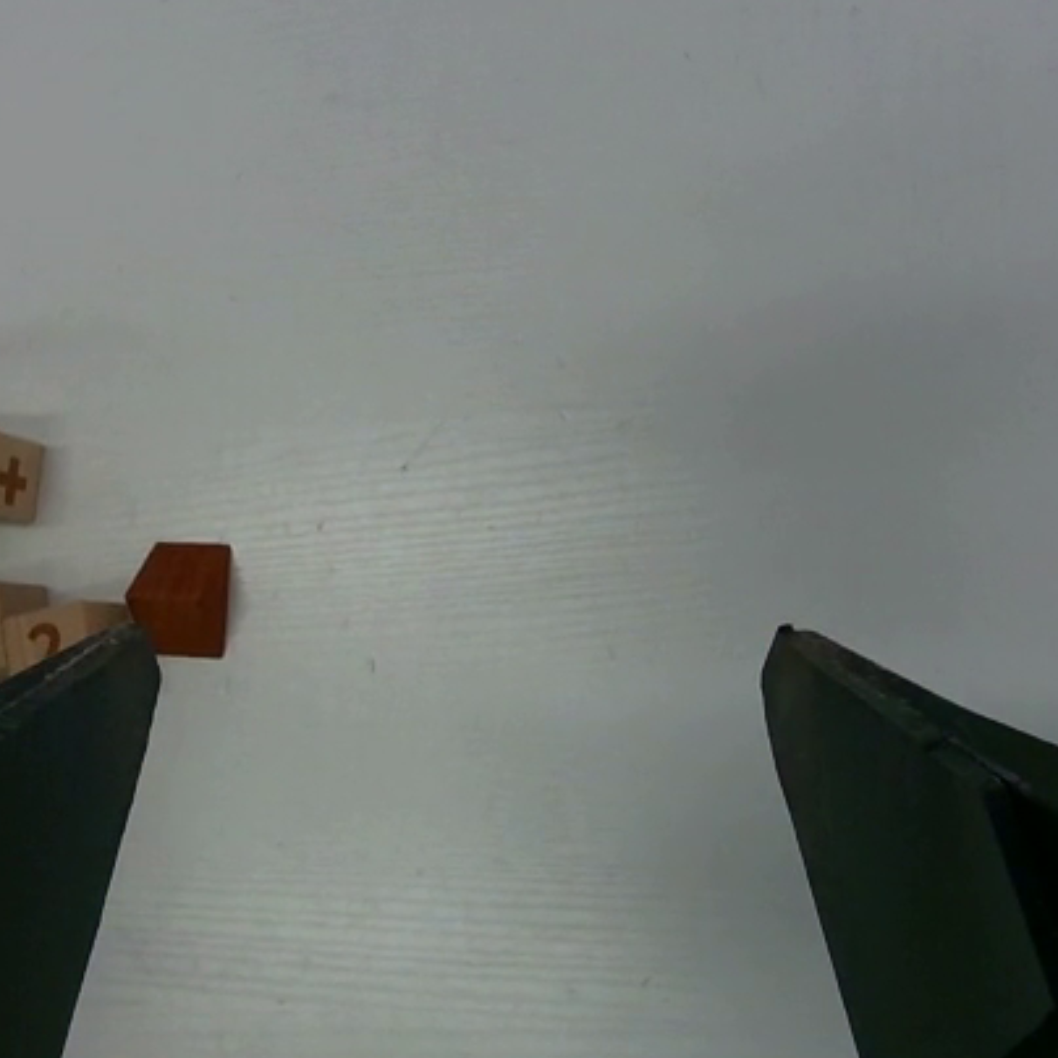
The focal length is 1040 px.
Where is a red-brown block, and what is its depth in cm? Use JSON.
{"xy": [179, 590], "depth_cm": 34.5}
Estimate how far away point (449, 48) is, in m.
0.37
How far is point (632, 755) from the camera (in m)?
0.33
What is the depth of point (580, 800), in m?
0.33
